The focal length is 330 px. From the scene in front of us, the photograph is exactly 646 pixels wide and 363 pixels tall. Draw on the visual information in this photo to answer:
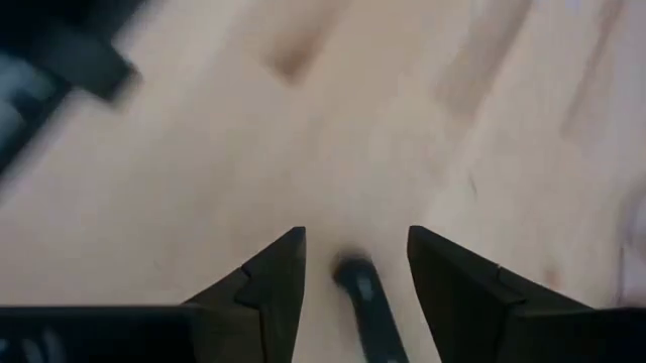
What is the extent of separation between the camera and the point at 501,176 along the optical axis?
17.5 centimetres

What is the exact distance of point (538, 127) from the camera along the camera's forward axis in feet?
0.592

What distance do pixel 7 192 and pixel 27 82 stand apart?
0.060 meters

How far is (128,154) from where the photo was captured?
0.170 metres

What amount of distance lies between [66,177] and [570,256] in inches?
10.49

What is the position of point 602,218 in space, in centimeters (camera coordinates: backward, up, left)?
(-17.2, -1.9, -14.8)

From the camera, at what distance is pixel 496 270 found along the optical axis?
0.234ft

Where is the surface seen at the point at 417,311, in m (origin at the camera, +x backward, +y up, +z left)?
(-0.160, -0.064, -0.046)

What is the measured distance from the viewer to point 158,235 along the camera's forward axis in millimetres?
163

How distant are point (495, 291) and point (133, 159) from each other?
175mm

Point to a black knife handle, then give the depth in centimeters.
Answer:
[365, 296], 15.0 centimeters

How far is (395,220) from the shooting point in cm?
16.8

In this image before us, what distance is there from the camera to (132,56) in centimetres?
18.1

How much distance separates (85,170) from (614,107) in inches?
11.60

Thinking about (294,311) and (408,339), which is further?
(408,339)

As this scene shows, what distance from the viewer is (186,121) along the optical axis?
175mm

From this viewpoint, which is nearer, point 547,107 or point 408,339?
point 408,339
